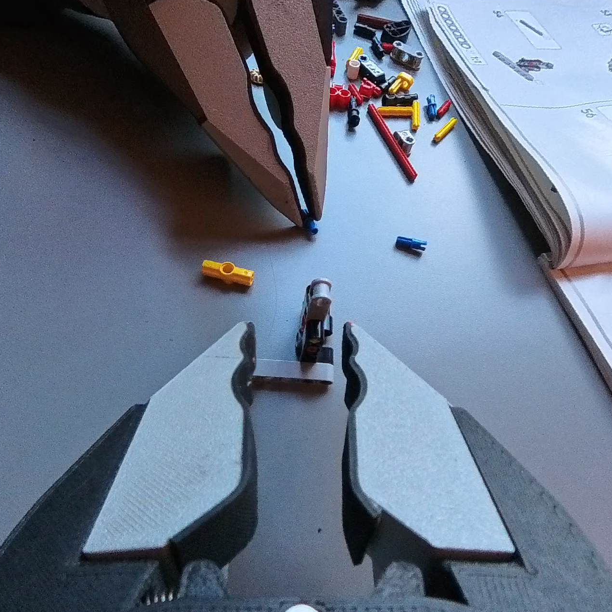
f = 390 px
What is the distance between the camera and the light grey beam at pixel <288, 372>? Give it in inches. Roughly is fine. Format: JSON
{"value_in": 6}
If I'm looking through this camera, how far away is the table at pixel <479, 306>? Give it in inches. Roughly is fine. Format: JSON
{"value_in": 8}
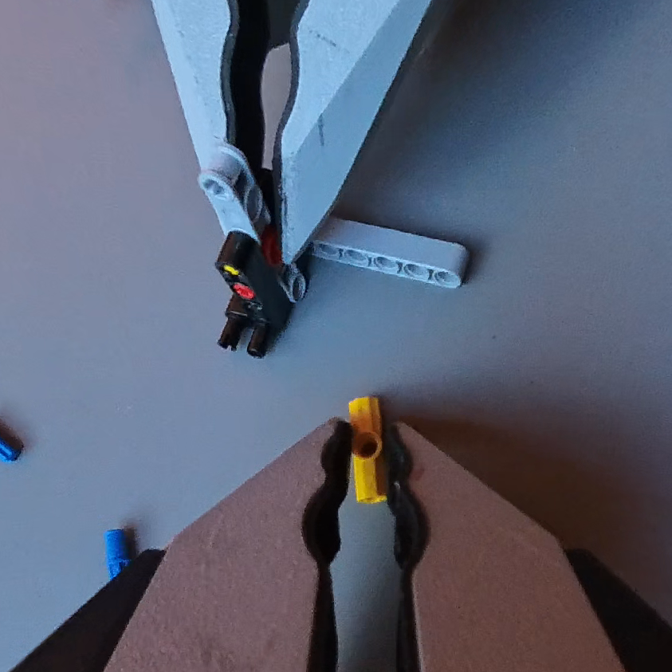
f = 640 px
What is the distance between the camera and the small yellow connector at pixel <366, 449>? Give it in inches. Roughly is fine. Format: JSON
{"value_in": 6}
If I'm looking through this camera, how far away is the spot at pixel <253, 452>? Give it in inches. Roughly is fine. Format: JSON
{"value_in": 6}
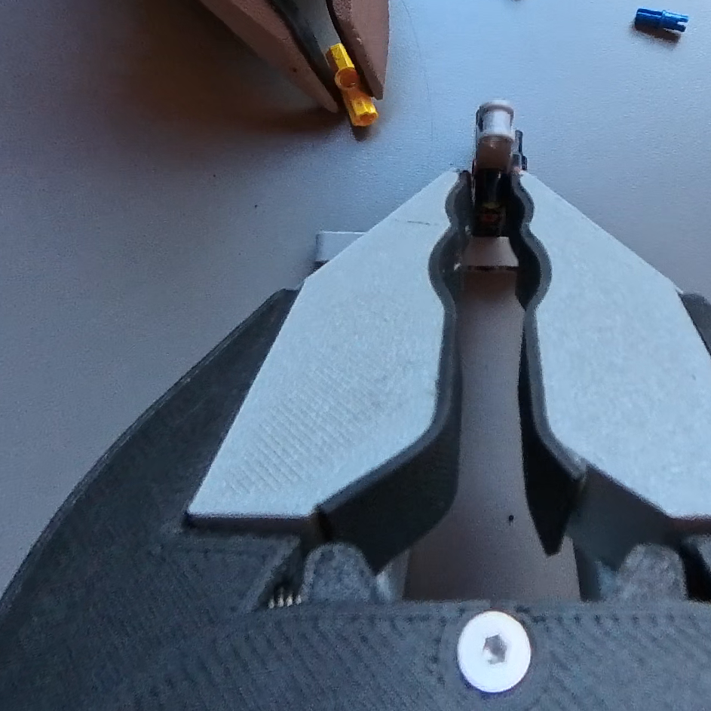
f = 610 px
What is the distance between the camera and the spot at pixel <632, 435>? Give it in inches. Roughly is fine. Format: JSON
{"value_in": 3}
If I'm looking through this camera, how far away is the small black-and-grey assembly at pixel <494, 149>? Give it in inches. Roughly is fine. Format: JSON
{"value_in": 5}
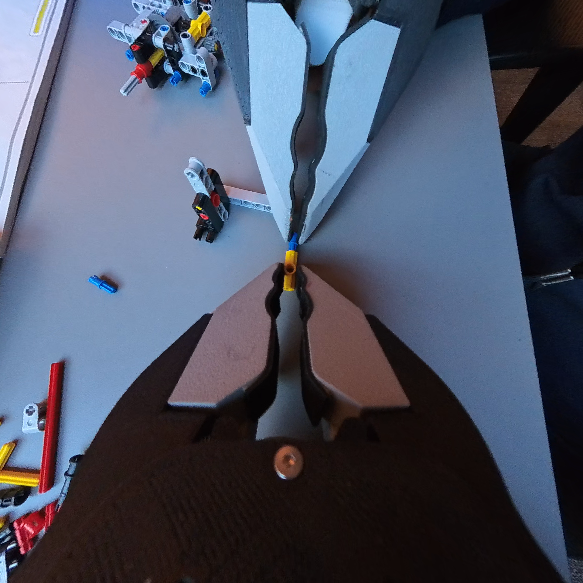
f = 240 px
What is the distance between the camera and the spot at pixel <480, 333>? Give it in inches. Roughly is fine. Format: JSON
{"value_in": 6}
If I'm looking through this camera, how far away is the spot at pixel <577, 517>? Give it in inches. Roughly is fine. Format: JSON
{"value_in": 8}
